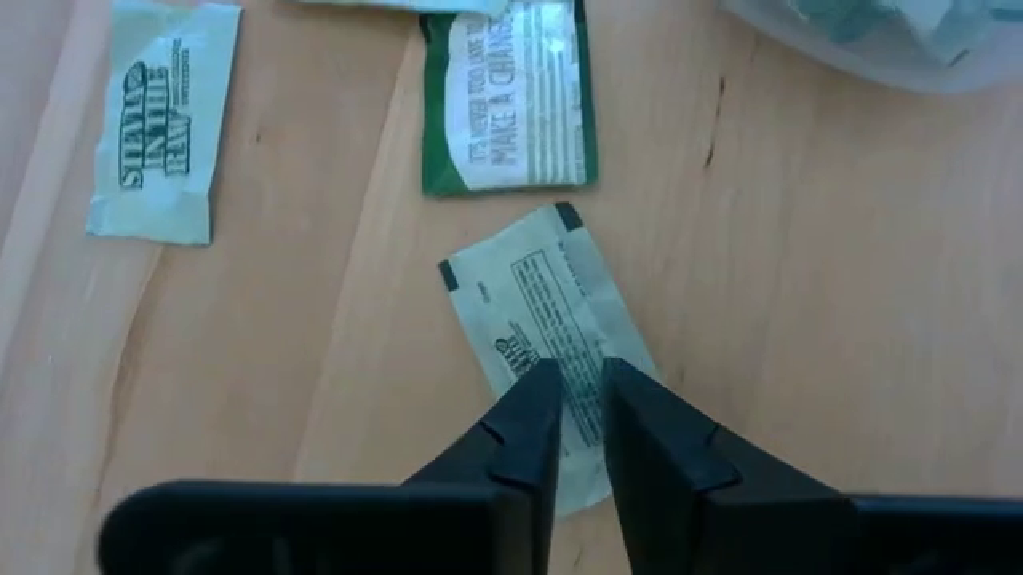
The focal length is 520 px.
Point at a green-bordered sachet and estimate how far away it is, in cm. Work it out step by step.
Location: (507, 104)
Edges: (424, 102), (590, 90)
Size in the image = sqrt((590 - 424)**2 + (102 - 90)**2) = 166 px
Real size ~ 3.8 cm
Distance from the camera = focal length * real size / size in the image = 520 * 3.8 / 166 = 11.9 cm
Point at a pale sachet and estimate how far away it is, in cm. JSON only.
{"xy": [544, 312], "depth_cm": 11.4}
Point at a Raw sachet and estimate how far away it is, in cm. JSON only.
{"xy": [160, 118], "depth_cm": 12.9}
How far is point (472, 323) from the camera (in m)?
0.116
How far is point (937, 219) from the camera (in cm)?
10.7
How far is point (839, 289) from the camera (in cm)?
10.8
